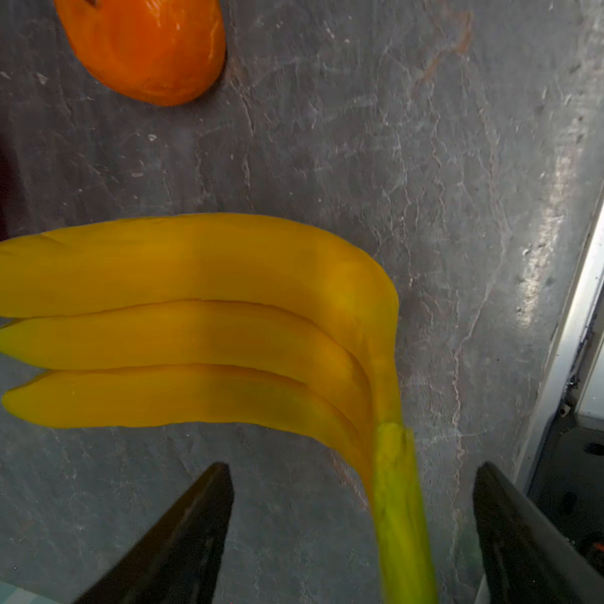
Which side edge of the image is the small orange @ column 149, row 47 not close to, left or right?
right
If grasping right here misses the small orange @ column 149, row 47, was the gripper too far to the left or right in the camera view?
right
